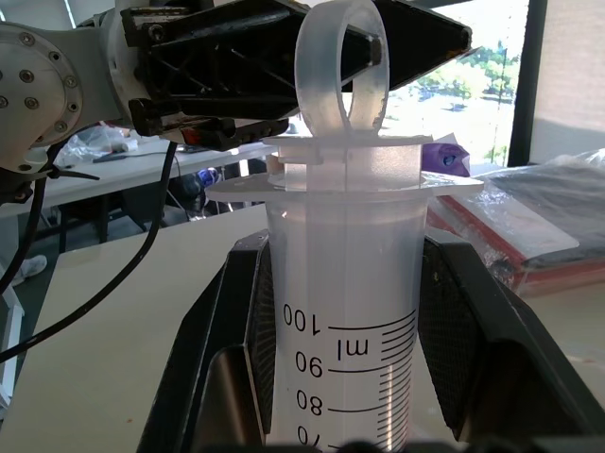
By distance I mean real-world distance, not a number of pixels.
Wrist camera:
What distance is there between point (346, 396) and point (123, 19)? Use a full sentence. The real-world distance between point (346, 396) and point (123, 19) is approximately 145mm.
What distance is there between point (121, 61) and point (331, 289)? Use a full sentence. The real-world distance between point (121, 61) and point (331, 289) is approximately 147mm.
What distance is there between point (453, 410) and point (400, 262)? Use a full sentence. The real-world distance between point (453, 410) and point (400, 262) is approximately 29mm.
